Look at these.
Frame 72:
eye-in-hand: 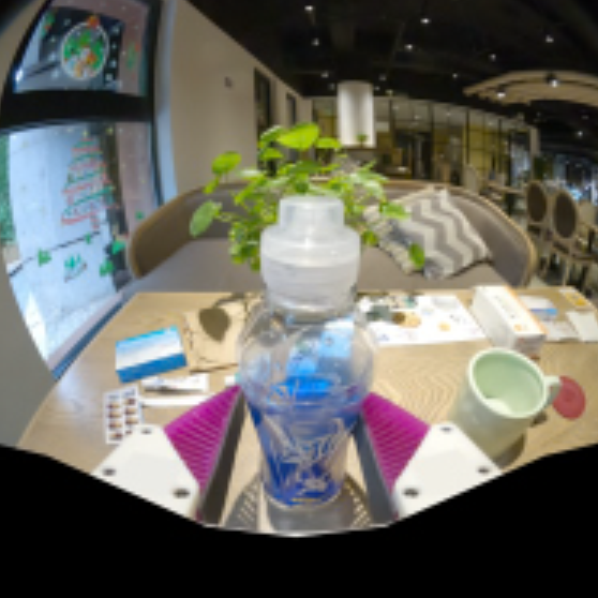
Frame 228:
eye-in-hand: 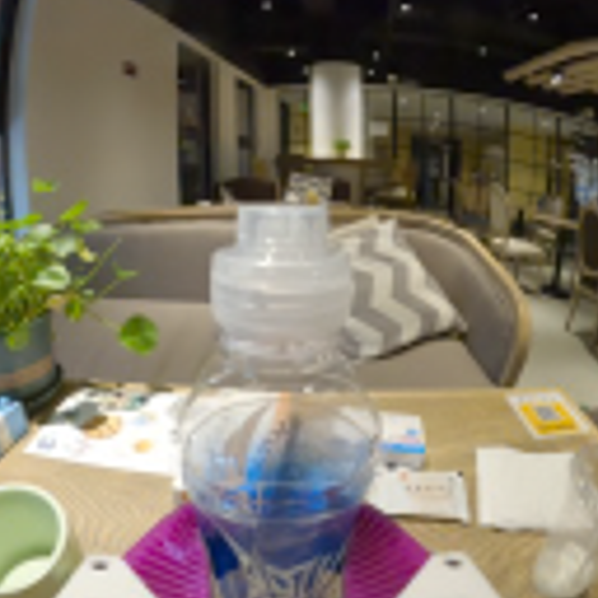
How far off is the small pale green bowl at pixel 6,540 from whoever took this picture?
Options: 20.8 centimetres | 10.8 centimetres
20.8 centimetres
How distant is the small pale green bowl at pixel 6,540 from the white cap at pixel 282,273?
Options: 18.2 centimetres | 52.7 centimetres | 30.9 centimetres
30.9 centimetres
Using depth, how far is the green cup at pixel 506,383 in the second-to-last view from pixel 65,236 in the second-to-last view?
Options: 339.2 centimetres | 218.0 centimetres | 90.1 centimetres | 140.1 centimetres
140.1 centimetres
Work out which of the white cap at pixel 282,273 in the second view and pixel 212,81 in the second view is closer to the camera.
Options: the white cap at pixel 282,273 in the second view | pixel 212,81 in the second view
the white cap at pixel 282,273 in the second view
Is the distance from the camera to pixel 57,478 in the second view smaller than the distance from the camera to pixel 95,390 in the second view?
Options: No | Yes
Yes
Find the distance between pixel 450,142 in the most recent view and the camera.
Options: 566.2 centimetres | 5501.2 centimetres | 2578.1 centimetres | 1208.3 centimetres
566.2 centimetres
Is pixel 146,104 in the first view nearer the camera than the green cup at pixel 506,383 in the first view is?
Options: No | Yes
No
